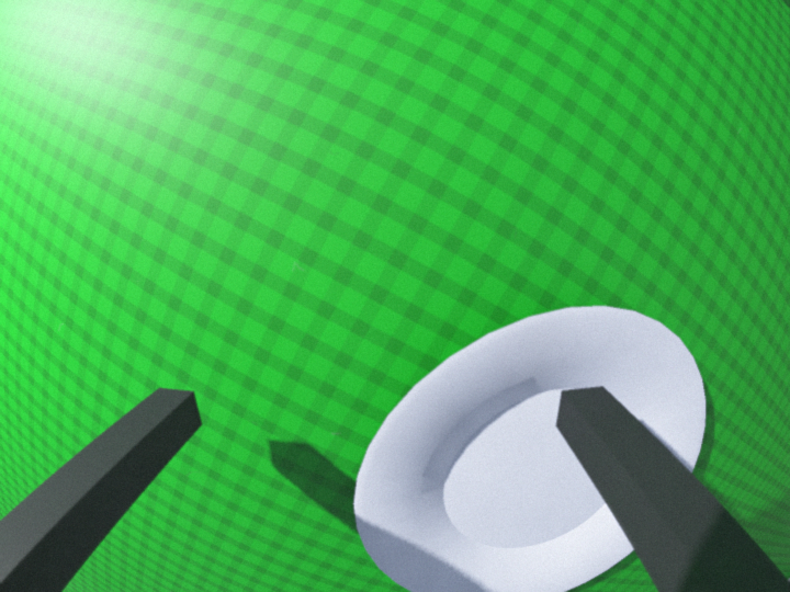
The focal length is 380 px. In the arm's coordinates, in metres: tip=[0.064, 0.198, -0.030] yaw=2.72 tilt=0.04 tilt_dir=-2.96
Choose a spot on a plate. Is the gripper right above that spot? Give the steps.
Plate: at (504, 460)
Spot straight below the gripper: (374, 383)
Error right in the picture ≈ 0.045 m
Error up in the picture ≈ -0.031 m
Picture right, in the arm's axes = (cos(yaw), sin(yaw)) = (cos(2.72), sin(2.72)) = (-0.912, 0.409)
Picture up, in the arm's axes = (-sin(yaw), cos(yaw)) = (-0.409, -0.912)
Move = error right × picture right + error up × picture up = 0.045 × (-0.912, 0.409) + (-0.031) × (-0.409, -0.912) = (-0.028, 0.047) m
Target = tip + move = (0.064, 0.198) + (-0.028, 0.047) = (0.036, 0.245) m
Distance to move = √((-0.028)² + 0.047²) = 0.055 m
Lined up (within 0.02 m)? 0.055 ≥ 0.02, so no
